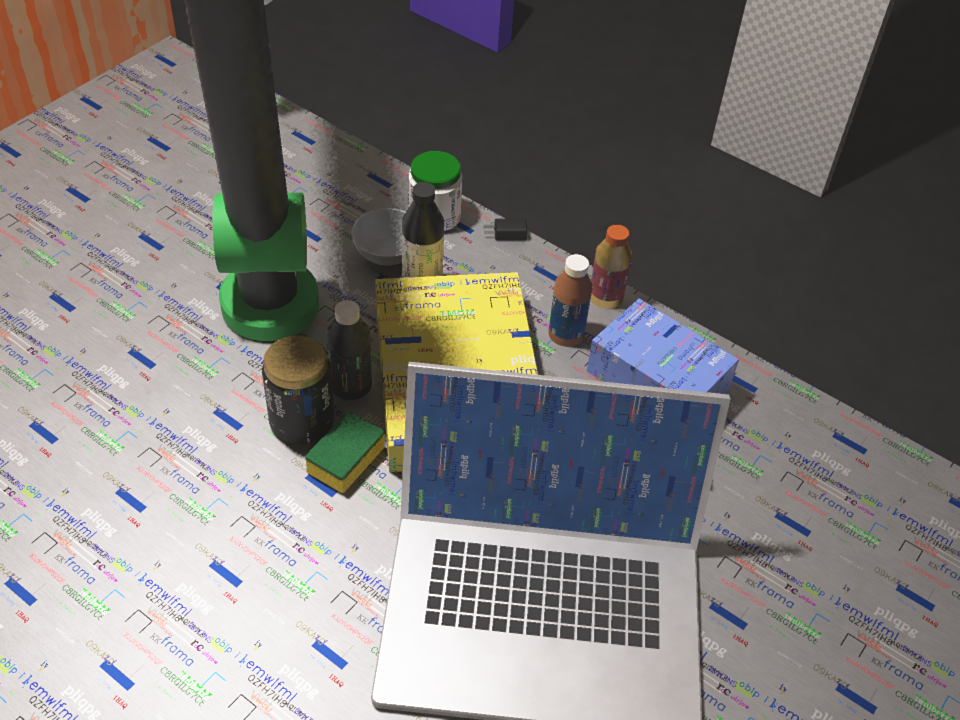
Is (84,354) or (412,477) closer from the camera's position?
(412,477)

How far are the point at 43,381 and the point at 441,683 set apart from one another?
671 millimetres

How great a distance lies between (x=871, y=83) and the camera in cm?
320.7

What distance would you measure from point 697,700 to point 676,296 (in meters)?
1.478

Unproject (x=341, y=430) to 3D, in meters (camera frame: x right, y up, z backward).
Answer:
(-0.172, -0.088, -1.438)

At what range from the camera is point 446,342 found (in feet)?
4.973

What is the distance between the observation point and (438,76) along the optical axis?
3130mm

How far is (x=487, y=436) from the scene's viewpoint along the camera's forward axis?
131.1 centimetres

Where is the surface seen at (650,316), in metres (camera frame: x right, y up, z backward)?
(0.228, 0.058, -1.552)

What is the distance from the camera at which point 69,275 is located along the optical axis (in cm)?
163.9

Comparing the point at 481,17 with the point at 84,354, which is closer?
the point at 84,354

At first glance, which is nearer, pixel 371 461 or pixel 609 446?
pixel 609 446

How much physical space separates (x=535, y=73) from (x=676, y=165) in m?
0.507

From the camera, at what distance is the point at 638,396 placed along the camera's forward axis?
1268mm

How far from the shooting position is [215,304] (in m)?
1.615

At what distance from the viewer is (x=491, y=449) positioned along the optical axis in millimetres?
1320

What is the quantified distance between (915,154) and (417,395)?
2.171 meters
